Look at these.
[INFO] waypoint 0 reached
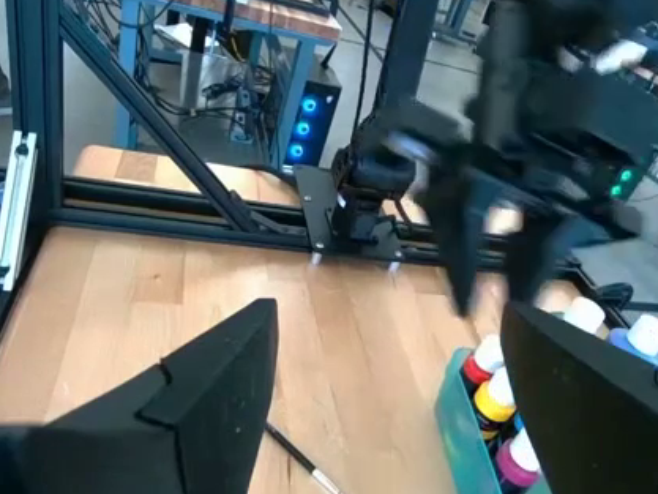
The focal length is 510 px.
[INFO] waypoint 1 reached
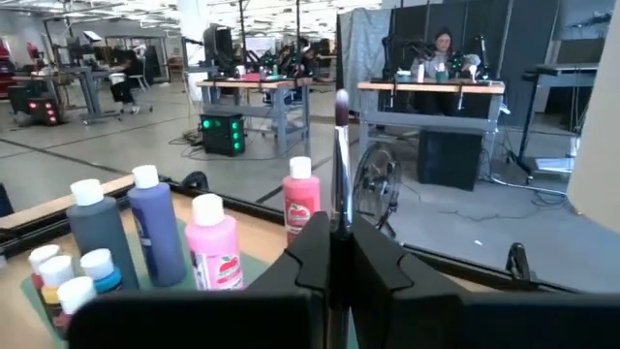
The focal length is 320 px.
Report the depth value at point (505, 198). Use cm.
251.1 centimeters
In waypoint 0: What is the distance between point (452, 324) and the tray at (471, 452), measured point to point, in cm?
21.3 centimeters
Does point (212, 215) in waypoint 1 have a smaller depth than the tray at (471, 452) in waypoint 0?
Yes
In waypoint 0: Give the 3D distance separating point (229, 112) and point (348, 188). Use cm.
193.3 centimeters
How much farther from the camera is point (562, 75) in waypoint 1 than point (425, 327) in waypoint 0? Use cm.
195.4 centimeters
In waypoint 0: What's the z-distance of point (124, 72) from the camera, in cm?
48.5 centimeters
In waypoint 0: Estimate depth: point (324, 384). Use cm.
49.4 centimeters
